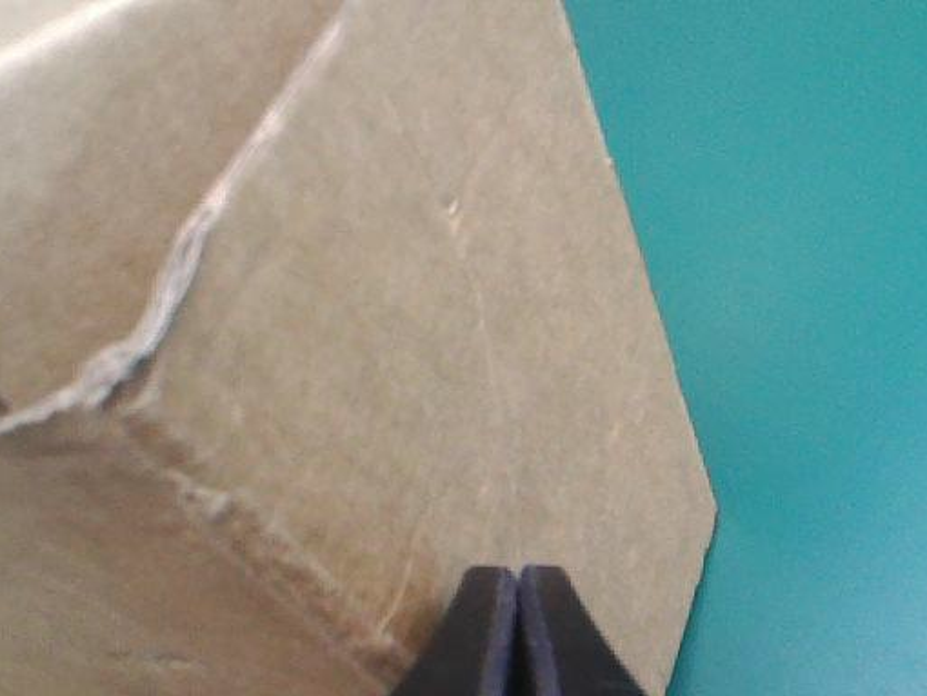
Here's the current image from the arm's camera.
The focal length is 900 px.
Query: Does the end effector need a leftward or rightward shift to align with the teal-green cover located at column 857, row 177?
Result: right
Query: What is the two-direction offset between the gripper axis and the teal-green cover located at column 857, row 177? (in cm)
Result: right 11.2 cm / up 3.5 cm
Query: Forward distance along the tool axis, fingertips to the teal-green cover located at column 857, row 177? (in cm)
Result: 19.5 cm
